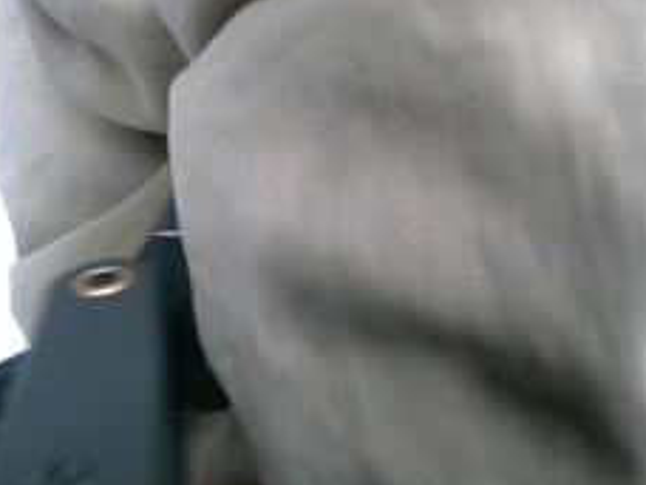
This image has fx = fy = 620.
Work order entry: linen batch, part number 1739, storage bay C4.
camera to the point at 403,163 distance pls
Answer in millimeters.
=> I'd estimate 69 mm.
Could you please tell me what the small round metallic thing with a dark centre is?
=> It looks like a metal eyelet or ring set into a dark part.
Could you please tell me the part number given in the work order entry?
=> Part number 1739.
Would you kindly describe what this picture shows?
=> A blurry close-up of folded greyish-beige fabric, with a dark part bearing a small metallic ring at the lower left.
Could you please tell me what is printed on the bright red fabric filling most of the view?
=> The fabric is greyish-beige, not red, and no print is visible.
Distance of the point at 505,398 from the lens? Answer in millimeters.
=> It's 68 mm away.
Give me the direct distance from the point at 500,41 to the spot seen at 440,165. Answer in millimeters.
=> About 15 mm.
